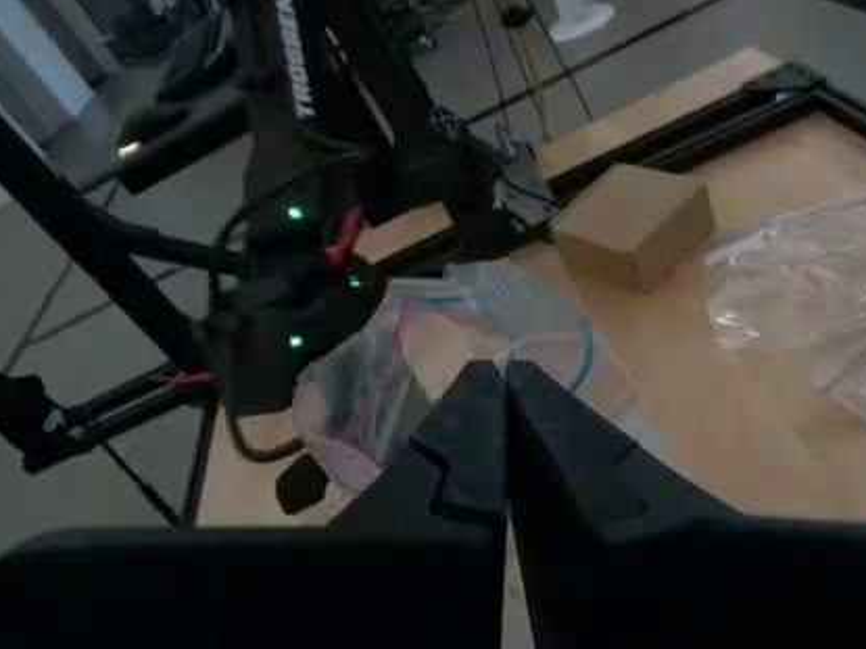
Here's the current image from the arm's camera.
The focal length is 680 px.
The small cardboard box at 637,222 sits 0.598 m from the camera.
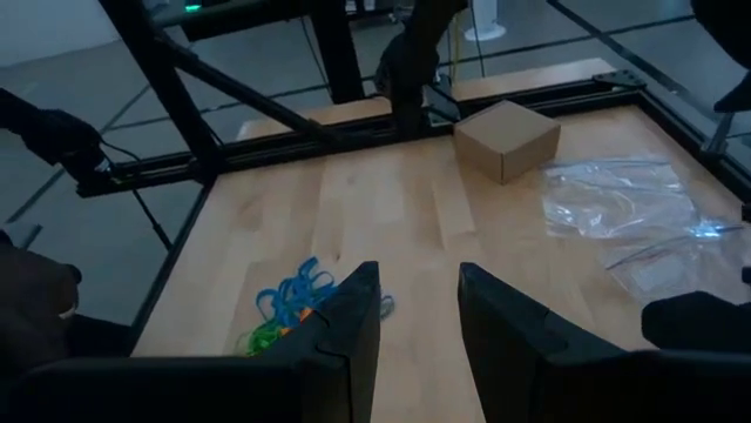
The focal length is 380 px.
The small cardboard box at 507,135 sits 0.521 m from the camera.
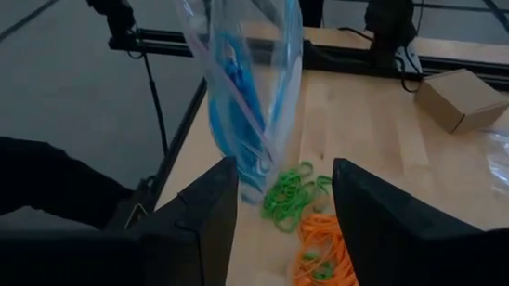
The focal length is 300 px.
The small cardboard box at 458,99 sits 0.533 m from the camera.
